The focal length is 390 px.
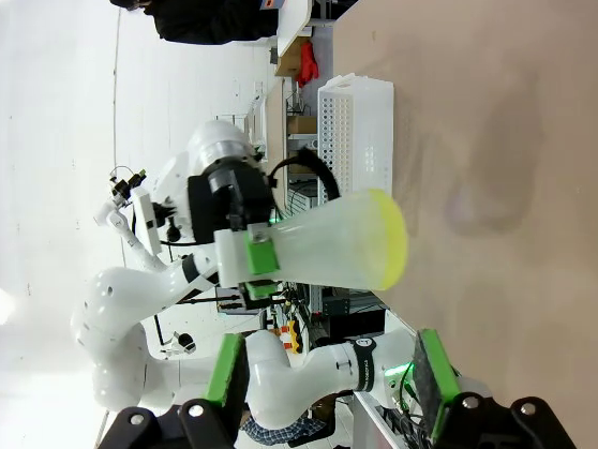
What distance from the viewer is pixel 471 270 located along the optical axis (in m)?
0.437

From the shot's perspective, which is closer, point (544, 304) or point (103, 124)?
point (544, 304)

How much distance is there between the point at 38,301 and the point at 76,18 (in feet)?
11.366

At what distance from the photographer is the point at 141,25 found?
385.8 centimetres

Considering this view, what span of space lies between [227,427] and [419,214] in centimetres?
50.0

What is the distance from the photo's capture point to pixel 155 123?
4.119m

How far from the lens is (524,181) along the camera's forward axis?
34.1 cm

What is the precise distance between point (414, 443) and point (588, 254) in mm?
737

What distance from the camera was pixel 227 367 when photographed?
120 mm

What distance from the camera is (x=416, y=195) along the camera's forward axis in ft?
1.845

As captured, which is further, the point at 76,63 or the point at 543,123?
the point at 76,63

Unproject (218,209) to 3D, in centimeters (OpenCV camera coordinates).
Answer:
(-8.1, -1.5, 38.5)

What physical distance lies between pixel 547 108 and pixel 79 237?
4.722m

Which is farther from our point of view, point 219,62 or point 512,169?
point 219,62

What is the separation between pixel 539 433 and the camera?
0.252 ft

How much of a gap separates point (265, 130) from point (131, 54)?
2890mm

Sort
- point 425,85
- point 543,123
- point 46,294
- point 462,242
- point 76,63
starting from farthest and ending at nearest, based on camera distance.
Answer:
point 46,294 → point 76,63 → point 425,85 → point 462,242 → point 543,123

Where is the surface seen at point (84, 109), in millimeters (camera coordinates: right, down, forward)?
(-2470, -1330, 3874)

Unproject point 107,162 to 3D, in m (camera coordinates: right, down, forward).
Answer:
(-2.180, -0.721, 4.039)

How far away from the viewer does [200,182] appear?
0.400 metres

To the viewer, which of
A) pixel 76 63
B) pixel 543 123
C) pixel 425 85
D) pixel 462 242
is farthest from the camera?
pixel 76 63

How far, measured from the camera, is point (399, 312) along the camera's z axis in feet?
2.102

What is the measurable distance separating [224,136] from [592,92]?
0.404 m
